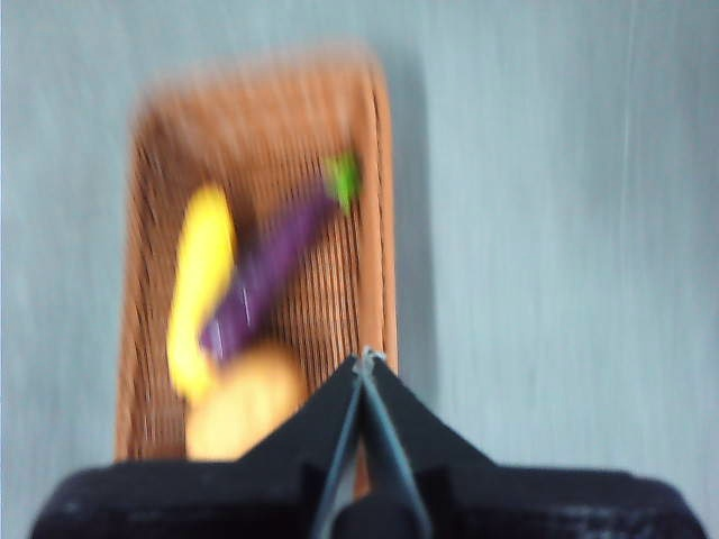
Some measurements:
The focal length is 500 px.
Which is at less depth: the surface at (317, 375) or the surface at (1, 158)?

surface at (317, 375)

How far is the surface at (684, 292) from where the picture was taken, in mm? Number only.

336

Taking 600 mm as the threshold, is the surface at (157, 448) beyond it from the camera? (yes/no)

No

How far away from the viewer does the surface at (209, 130) sit, in mm? Number only.

381

Between the surface at (127, 290) and the surface at (317, 375), how far is it, in mm? Number only.

144

